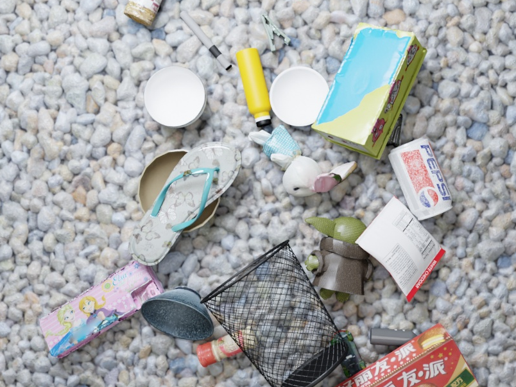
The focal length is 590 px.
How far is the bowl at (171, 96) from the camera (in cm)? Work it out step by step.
Edges: (143, 96), (206, 96)
Real size: about 11.7 cm
Size in pixels = 206 - 143 = 63 px
Depth = focal length * real size / size in pixels = 590 * 11.7 / 63 = 109.6 cm
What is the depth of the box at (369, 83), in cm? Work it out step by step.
Edges: (398, 30), (345, 147)
Real size: about 23.1 cm
Size in pixels = sqrt((398 - 345)^2 + (147 - 30)^2) = 128 px
Depth = focal length * real size / size in pixels = 590 * 23.1 / 128 = 106.5 cm
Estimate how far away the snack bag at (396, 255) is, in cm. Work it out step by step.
Edges: (374, 217), (427, 276)
Real size: about 14.3 cm
Size in pixels = sqrt((427 - 374)^2 + (276 - 217)^2) = 79 px
Depth = focal length * real size / size in pixels = 590 * 14.3 / 79 = 106.8 cm
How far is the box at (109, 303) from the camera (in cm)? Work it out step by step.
Edges: (45, 342), (155, 273)
Real size: about 23.8 cm
Size in pixels = sqrt((155 - 45)^2 + (342 - 273)^2) = 130 px
Depth = focal length * real size / size in pixels = 590 * 23.8 / 130 = 108.0 cm
